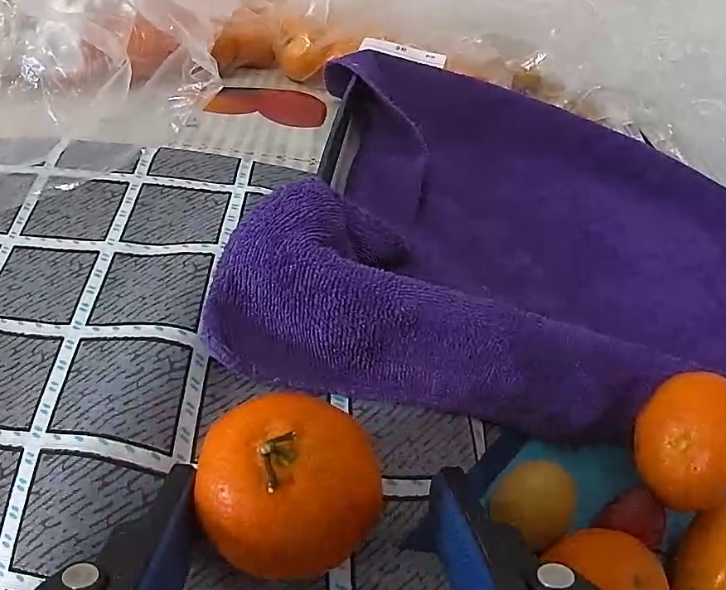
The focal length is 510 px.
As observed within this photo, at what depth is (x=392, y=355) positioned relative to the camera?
0.138 metres

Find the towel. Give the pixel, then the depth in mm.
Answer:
[542, 261], 212 mm

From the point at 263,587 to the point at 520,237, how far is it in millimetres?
179

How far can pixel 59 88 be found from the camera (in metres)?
0.202

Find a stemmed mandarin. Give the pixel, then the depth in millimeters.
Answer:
(287,485), 93 millimeters

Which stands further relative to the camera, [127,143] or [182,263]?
[127,143]

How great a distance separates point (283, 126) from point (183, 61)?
0.079 meters

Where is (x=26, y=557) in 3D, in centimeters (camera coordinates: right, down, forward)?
(-7.8, 6.0, 8.8)

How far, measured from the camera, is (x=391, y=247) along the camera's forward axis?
175 mm

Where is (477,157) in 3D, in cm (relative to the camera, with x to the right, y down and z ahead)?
(6.4, -7.7, 27.2)

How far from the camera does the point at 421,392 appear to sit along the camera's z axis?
0.143m

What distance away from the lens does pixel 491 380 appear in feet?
0.453

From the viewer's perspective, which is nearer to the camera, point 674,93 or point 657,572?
point 657,572

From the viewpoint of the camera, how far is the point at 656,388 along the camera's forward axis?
13.2 cm

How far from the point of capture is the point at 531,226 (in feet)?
0.761

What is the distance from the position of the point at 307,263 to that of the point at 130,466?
0.068 metres

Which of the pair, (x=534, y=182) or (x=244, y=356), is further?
(x=534, y=182)

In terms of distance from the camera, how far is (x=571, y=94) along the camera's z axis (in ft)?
1.058

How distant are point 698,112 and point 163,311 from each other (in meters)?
0.440
